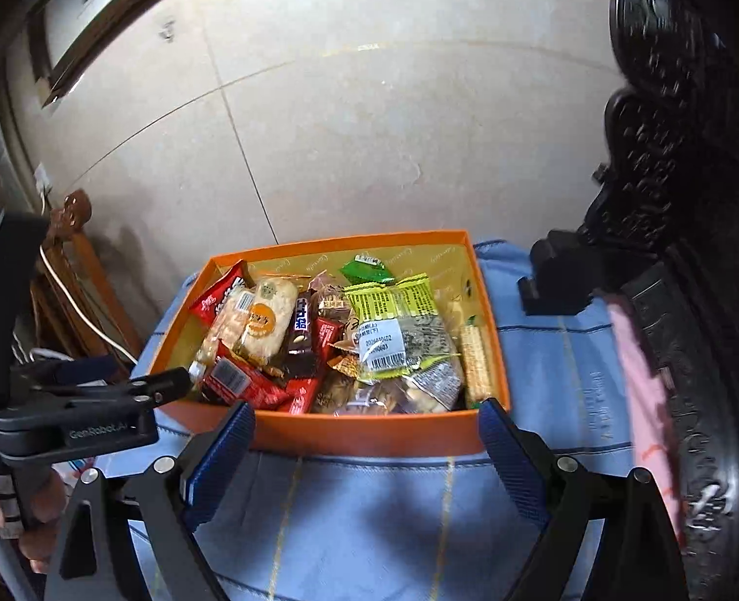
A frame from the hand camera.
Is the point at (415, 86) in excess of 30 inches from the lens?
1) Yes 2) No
2

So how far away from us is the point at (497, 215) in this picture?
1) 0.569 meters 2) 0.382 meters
2

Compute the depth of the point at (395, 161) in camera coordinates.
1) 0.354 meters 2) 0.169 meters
1

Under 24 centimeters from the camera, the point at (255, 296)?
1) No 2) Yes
1

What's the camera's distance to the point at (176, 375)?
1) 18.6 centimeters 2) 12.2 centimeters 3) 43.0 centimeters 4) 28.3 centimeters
1

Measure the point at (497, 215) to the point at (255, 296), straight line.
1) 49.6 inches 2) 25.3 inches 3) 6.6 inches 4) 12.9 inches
4

